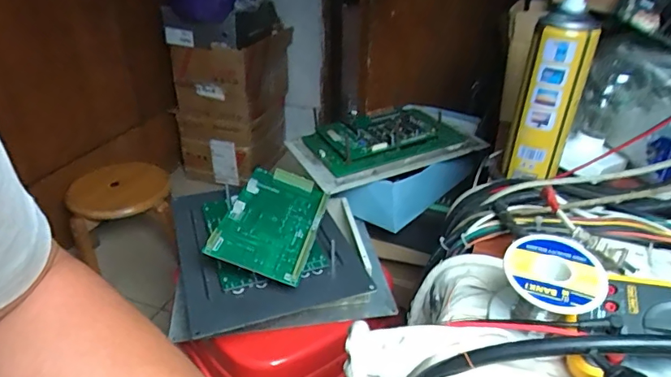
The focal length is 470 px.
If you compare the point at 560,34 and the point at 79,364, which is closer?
the point at 79,364

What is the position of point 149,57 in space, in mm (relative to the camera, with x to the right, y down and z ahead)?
(-566, -400, 1442)

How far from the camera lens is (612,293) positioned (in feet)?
1.12

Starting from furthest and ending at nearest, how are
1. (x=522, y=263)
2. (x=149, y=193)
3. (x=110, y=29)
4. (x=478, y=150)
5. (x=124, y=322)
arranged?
(x=110, y=29) > (x=149, y=193) > (x=478, y=150) > (x=522, y=263) > (x=124, y=322)

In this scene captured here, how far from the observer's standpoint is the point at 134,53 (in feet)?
4.64

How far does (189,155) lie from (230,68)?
41.3cm

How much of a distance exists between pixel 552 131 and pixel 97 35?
1302 mm

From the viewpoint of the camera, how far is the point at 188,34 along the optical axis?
1.36 m

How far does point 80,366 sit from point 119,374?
0.02 metres

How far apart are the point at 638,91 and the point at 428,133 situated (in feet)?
1.03

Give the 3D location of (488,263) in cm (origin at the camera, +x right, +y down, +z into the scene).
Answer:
(13.7, 6.7, 42.4)

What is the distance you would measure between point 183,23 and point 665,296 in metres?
1.32

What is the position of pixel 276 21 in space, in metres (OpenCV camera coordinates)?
(-0.196, -0.555, 1.573)

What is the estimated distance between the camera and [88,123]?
4.657 ft

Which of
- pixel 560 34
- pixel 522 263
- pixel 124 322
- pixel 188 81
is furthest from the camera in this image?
pixel 188 81

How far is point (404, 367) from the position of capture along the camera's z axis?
1.191 feet

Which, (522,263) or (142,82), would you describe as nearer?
(522,263)

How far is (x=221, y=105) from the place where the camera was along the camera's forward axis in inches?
59.72

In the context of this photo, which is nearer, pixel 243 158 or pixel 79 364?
pixel 79 364

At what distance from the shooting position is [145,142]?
150.6 cm

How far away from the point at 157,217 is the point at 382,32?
71.6cm

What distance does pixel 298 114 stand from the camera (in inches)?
71.92

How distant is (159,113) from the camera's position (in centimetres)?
150.6
